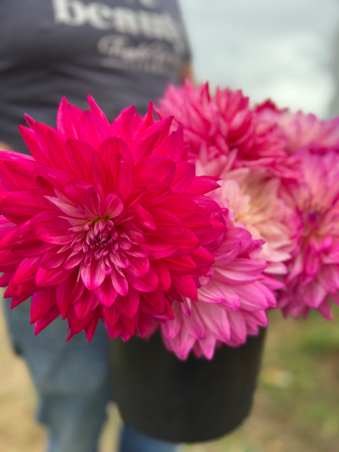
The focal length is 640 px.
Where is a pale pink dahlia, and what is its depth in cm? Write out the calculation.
Location: (222, 297)
Opposite edges: (184, 358), (254, 240)
Span in the image = sqrt((254 - 184)**2 + (358 - 240)**2) = 137 px
Real span ~ 17.4 cm
Distance from the camera = focal length * real span / span in the image = 640 * 17.4 / 137 = 81.3 cm
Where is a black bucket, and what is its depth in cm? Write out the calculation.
Location: (184, 388)
Opposite edges: (112, 387), (255, 388)
Span in the image = sqrt((255 - 112)**2 + (388 - 387)**2) = 143 px
Real span ~ 22.6 cm
Distance from the camera = focal length * real span / span in the image = 640 * 22.6 / 143 = 101.1 cm
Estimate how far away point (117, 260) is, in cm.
73.7
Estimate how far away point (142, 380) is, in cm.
100.1
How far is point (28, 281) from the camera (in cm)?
73.1
